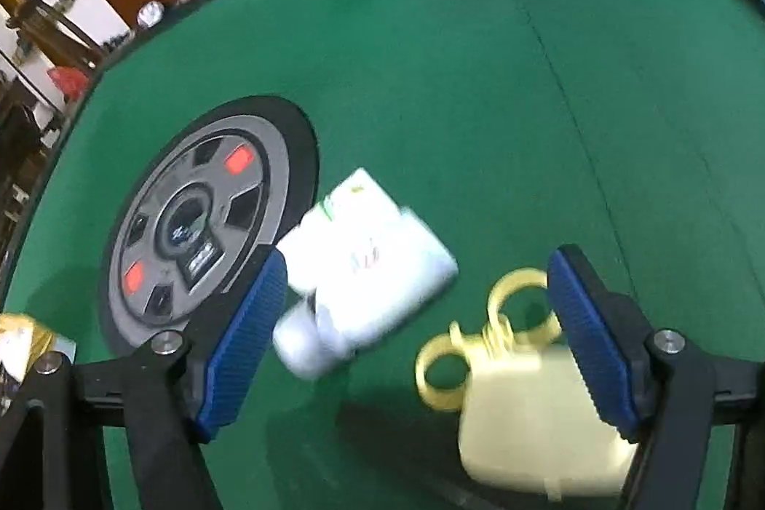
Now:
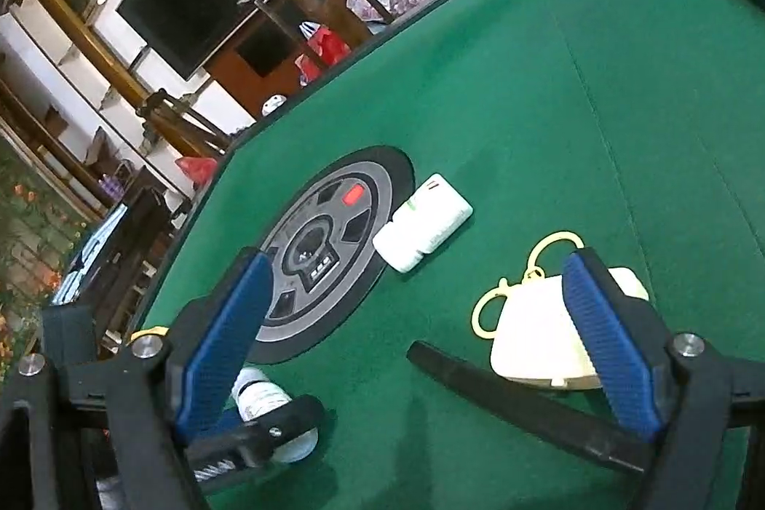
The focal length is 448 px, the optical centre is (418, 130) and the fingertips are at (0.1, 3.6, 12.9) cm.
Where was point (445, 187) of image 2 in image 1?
[371, 189]
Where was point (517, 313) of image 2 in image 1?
[486, 393]
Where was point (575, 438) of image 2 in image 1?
out of view
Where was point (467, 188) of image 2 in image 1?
[393, 176]
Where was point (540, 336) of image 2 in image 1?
[519, 423]
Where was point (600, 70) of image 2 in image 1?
[562, 35]
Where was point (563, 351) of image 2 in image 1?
[550, 442]
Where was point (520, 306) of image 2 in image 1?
[490, 384]
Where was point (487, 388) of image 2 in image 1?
[451, 483]
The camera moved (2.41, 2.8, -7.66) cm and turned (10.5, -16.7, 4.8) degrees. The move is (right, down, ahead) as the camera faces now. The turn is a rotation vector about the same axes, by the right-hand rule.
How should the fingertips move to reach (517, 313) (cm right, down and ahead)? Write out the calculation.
Match in image 1: (486, 393)
Lens distortion: too large to triangulate
Depth by eye ≈ 17.4 cm
Right of the camera ≈ 4.2 cm
Down from the camera ≈ 7.7 cm
Offset = (right, down, depth) - fingertips = (4.2, 7.7, 17.4) - (0.1, 3.6, 12.9) = (4.1, 4.1, 4.5) cm
If I closed now, would that point be between the fingertips? no
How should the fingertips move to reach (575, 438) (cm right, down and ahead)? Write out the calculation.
Match in image 1: out of view, so can't triangulate
Depth by eye ≈ 12.0 cm
Right of the camera ≈ 5.4 cm
Down from the camera ≈ 10.6 cm
Offset = (right, down, depth) - fingertips = (5.4, 10.6, 12.0) - (0.1, 3.6, 12.9) = (5.3, 7.0, -0.9) cm
If I closed now, would that point be between the fingertips? no
